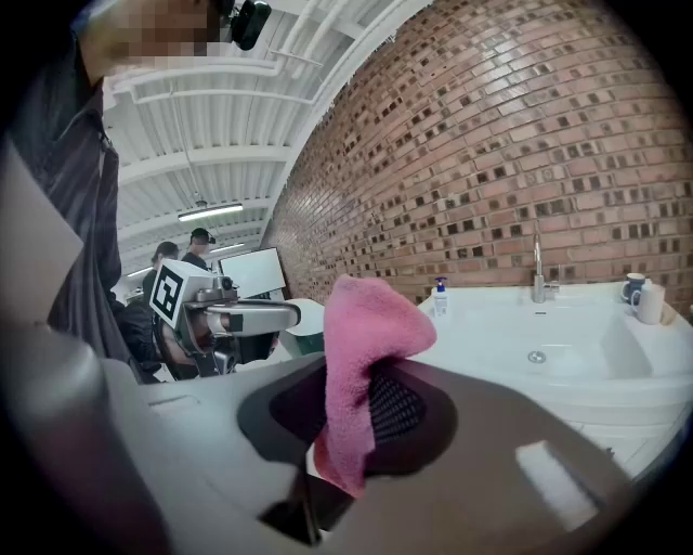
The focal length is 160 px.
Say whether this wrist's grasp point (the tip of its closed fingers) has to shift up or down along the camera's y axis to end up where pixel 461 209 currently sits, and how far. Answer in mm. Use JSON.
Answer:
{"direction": "up", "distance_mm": 340}

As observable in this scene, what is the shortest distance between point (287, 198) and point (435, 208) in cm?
234.2

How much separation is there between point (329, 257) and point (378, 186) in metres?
0.929

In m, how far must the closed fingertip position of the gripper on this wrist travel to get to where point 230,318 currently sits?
0.126

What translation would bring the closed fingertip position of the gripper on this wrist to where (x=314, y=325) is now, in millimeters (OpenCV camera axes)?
(-380, 540, 1651)

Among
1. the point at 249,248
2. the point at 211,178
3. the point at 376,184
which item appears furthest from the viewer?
the point at 249,248

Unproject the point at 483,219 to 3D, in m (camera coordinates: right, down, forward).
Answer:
(0.575, -0.228, 0.564)

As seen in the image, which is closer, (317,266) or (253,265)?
(317,266)

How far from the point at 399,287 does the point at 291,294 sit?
2.979 m

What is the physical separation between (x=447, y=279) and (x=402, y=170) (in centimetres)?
64.6

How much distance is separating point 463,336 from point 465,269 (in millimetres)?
359

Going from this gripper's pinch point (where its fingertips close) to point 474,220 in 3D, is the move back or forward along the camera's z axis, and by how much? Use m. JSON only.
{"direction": "forward", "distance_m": 0.490}

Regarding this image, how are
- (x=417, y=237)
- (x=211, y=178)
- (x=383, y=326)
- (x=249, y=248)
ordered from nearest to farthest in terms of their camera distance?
(x=383, y=326)
(x=417, y=237)
(x=211, y=178)
(x=249, y=248)

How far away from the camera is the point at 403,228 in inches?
36.14

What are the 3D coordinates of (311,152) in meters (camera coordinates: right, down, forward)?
(-0.410, -1.307, 1.513)

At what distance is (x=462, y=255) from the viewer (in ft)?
2.229

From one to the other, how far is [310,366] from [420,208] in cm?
90.6

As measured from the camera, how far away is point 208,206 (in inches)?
114.40

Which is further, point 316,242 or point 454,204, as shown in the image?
point 316,242

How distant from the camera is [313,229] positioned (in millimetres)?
1868

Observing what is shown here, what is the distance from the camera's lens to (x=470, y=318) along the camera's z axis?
20.95 inches

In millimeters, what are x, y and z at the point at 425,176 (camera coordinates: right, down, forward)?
(387, -493, 719)

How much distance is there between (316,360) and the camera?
9.2cm

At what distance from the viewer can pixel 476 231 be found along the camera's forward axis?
0.601m

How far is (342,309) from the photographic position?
0.099 metres

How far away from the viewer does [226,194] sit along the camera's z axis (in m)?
2.826

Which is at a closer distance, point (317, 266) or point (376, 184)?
point (376, 184)
